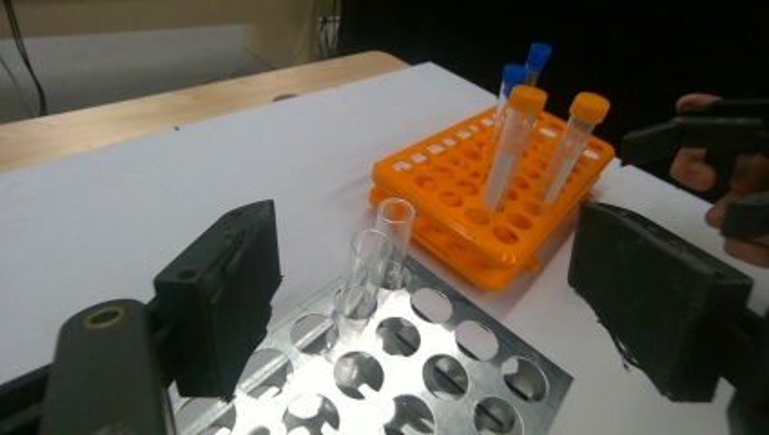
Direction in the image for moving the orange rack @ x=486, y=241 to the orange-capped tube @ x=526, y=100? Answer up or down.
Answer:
Up.
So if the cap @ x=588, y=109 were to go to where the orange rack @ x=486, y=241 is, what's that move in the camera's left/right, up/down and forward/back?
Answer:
Left: 6.1 centimetres, down: 8.2 centimetres, forward: 0.9 centimetres.
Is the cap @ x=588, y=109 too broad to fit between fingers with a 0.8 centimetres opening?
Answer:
Yes.
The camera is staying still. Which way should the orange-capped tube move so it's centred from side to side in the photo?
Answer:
Left.
